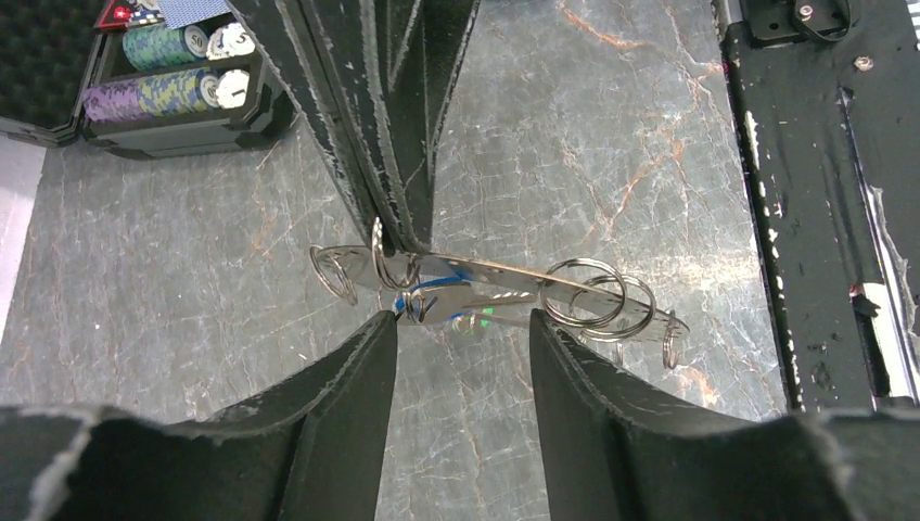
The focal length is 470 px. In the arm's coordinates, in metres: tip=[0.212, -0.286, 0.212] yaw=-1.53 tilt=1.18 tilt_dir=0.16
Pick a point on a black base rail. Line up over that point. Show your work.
Black base rail: pixel (825, 217)
Where the gripper would land: (546, 362)
Error right in the image ≈ 0.191 m
Error up in the image ≈ 0.089 m
Image right, in the arm's axes = (cos(yaw), sin(yaw)) = (cos(-1.53), sin(-1.53)) = (0.041, -0.999)
Image up, in the arm's axes = (-sin(yaw), cos(yaw)) = (0.999, 0.041)
Move = error right · image right + error up · image up = 0.191 · (0.041, -0.999) + 0.089 · (0.999, 0.041) = (0.097, -0.187) m
New position = tip + move = (0.212, -0.286) + (0.097, -0.187) = (0.309, -0.473) m
Length of the move = √(0.097² + (-0.187)²) = 0.211 m
Lined up before the move (within 0.02 m)? 0.211 ≥ 0.02, so no
